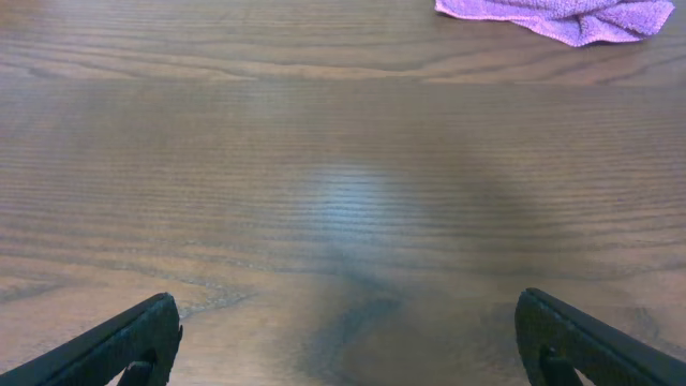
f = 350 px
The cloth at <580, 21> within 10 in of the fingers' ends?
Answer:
Nope
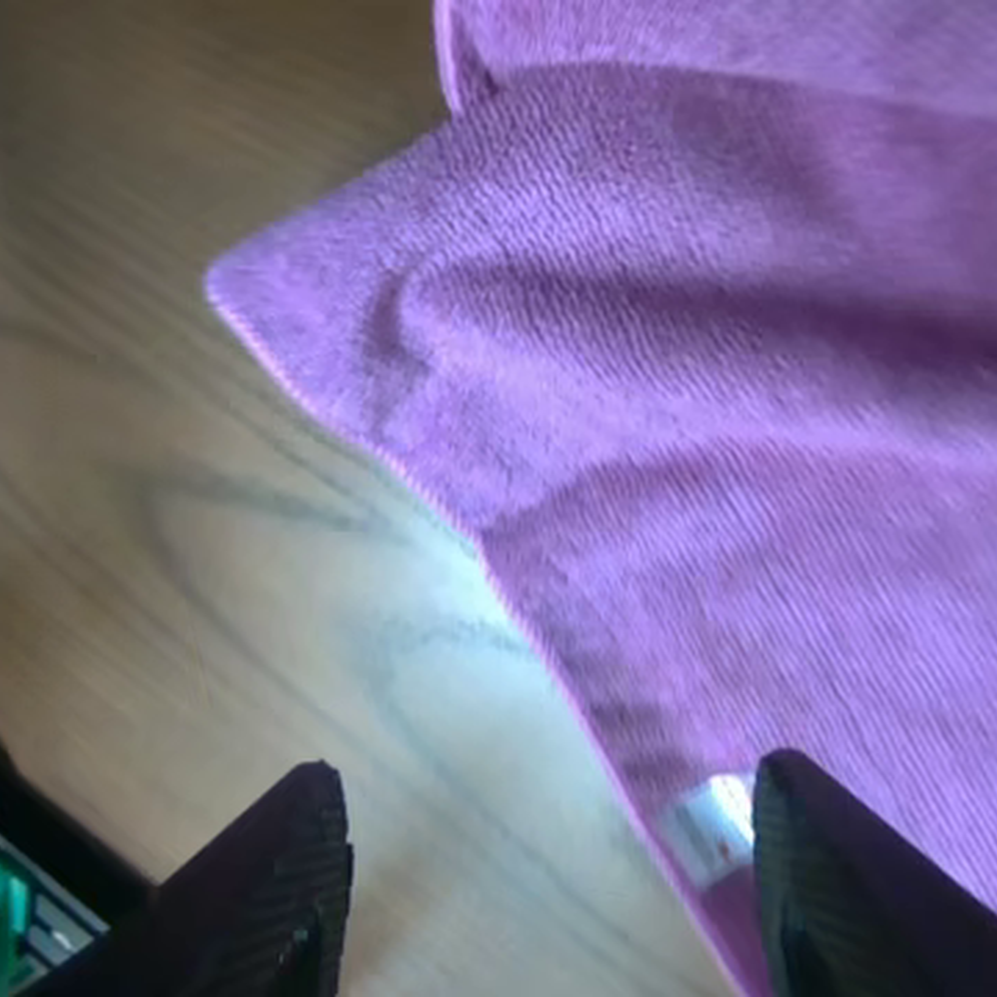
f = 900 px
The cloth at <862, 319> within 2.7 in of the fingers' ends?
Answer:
Nope
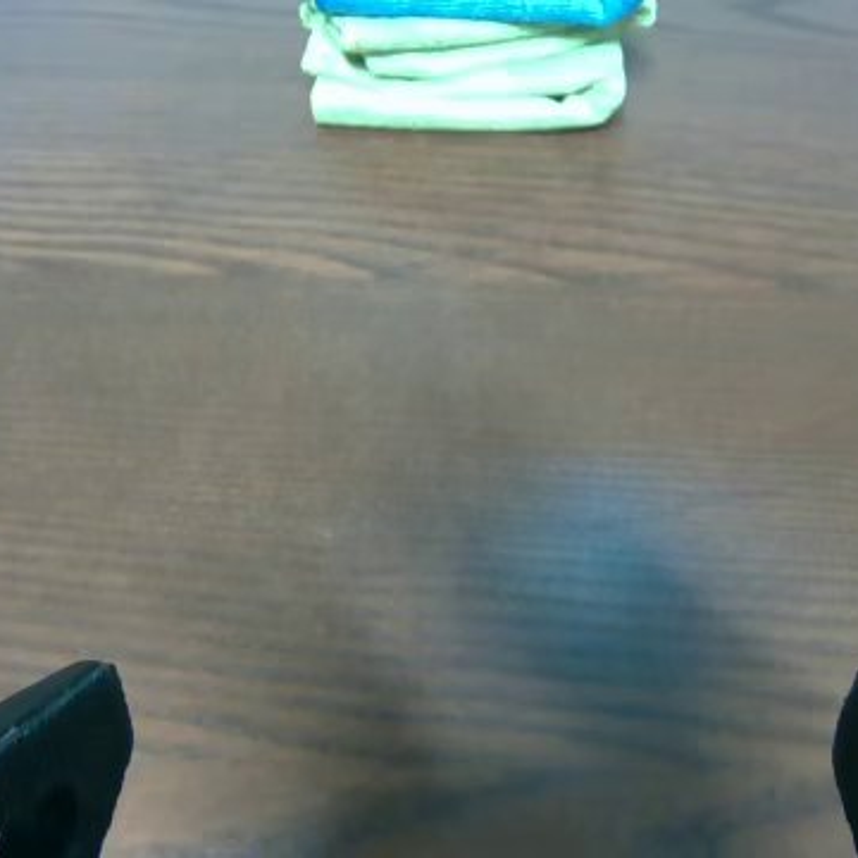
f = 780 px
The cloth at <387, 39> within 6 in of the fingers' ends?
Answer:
Nope
